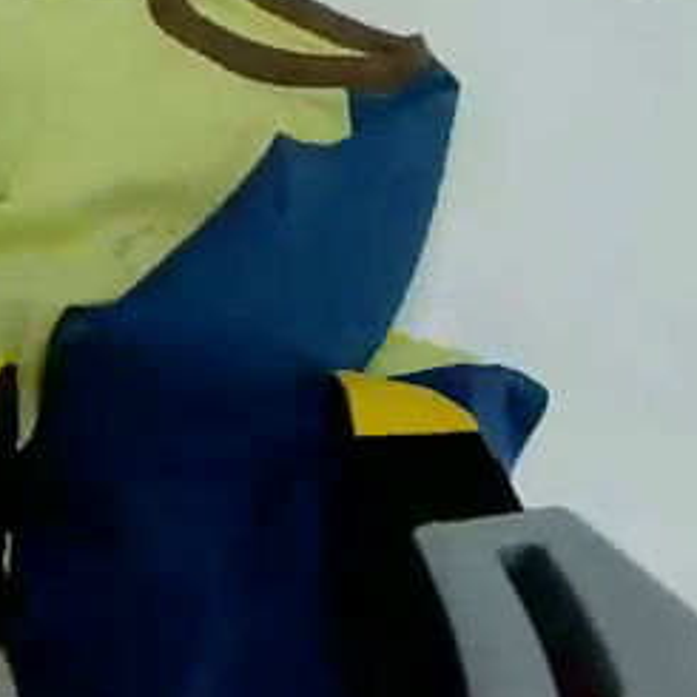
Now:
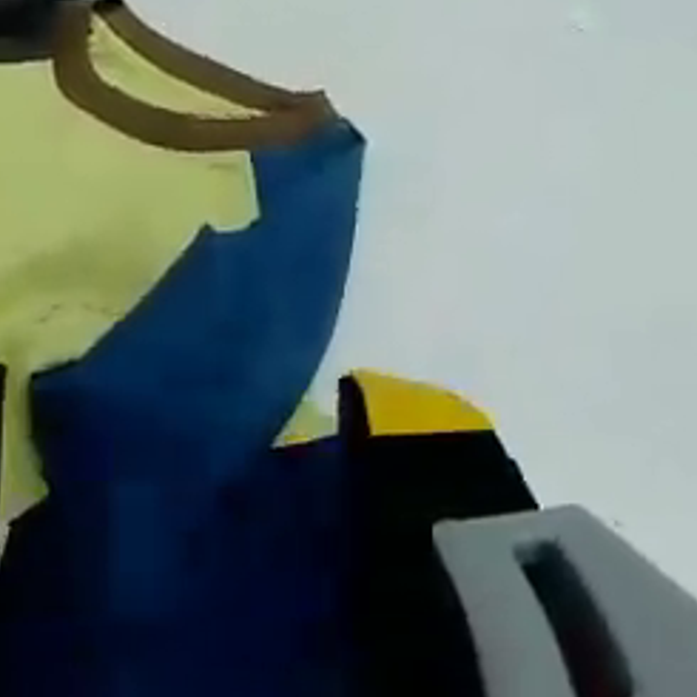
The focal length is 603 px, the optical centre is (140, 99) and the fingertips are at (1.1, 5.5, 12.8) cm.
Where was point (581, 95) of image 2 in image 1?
[657, 58]
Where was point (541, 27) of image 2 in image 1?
out of view
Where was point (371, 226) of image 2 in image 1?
[456, 178]
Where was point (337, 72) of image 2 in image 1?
[424, 23]
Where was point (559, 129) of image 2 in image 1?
[634, 91]
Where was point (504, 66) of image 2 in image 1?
[584, 27]
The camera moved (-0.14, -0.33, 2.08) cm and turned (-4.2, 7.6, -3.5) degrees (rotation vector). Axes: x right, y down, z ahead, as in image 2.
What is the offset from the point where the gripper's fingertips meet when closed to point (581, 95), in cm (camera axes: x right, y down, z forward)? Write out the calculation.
Match in image 1: (657, 58)
Lens distortion: too large to triangulate
Depth ≈ 21.5 cm
Right of the camera ≈ 19.6 cm
Down from the camera ≈ -0.2 cm
From the fingertips = (right, down, depth) - fingertips = (19.6, -0.2, 21.5) - (1.1, 5.5, 12.8) = (18.5, -5.7, 8.7) cm
Would the fingertips close on that exact spot? no
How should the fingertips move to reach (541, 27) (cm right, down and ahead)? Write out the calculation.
Match in image 1: out of view, so can't triangulate
Depth ≈ 24.6 cm
Right of the camera ≈ 19.6 cm
Down from the camera ≈ -3.6 cm
From the fingertips = (right, down, depth) - fingertips = (19.6, -3.6, 24.6) - (1.1, 5.5, 12.8) = (18.5, -9.1, 11.8) cm
Would the fingertips close on that exact spot? no
